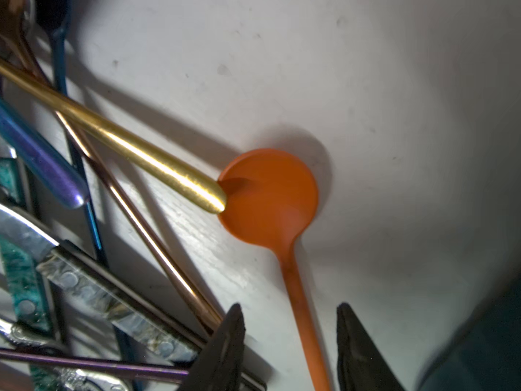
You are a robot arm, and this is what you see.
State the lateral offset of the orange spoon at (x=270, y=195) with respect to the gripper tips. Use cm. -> left 0.6 cm
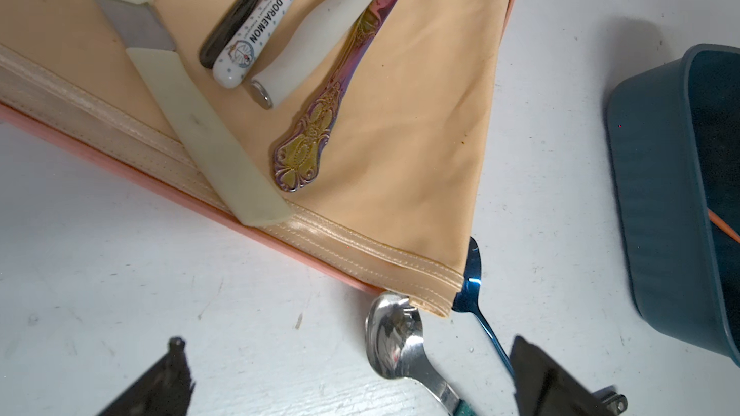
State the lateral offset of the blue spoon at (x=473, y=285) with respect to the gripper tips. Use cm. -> right 7.8 cm
